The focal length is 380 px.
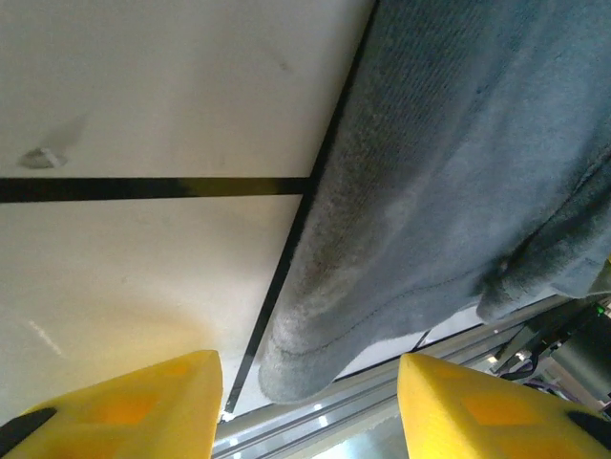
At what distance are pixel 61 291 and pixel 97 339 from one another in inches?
0.62

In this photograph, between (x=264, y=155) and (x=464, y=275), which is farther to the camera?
(x=464, y=275)

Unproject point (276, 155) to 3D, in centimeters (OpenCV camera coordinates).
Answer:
(-0.5, -1.3, 6.5)

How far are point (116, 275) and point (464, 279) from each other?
0.116m

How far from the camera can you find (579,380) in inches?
13.17

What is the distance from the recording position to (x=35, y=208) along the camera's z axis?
0.054 m

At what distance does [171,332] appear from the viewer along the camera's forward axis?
88mm

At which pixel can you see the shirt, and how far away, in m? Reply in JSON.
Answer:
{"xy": [458, 172], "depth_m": 0.088}

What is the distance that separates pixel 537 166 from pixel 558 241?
4.7 cm

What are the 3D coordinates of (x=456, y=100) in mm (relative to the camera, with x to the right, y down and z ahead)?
(27, -23, 65)

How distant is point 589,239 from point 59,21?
0.514 ft

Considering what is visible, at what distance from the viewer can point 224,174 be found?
0.209ft

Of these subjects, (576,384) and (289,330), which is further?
(576,384)

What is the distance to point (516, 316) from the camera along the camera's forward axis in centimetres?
27.1

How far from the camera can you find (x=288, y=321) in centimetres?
9.4

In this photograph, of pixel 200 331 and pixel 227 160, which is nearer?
pixel 227 160

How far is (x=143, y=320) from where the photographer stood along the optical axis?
8.0 centimetres

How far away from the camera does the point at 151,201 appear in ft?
0.198
